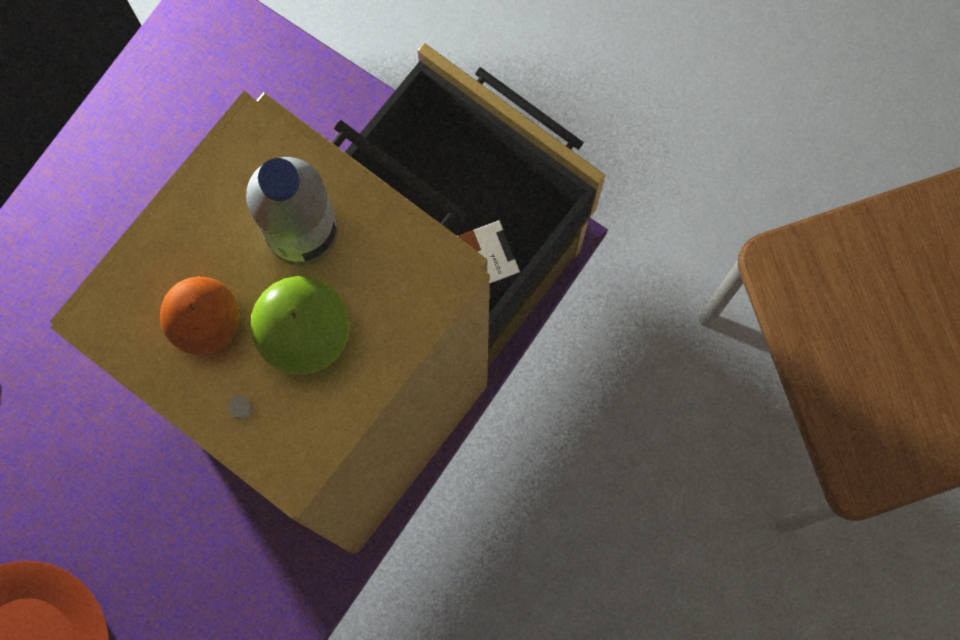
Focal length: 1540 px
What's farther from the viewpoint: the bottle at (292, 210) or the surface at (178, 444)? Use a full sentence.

Of the bottle at (292, 210) and the surface at (178, 444), the camera is farther from the surface at (178, 444).

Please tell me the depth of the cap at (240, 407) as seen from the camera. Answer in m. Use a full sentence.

Seen from the camera, the cap at (240, 407) lies at a depth of 1.25 meters.

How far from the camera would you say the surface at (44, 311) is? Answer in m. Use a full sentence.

From the look of it, the surface at (44, 311) is 1.90 meters from the camera.

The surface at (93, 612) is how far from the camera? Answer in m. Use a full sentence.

The photo places the surface at (93, 612) at a depth of 1.82 meters.

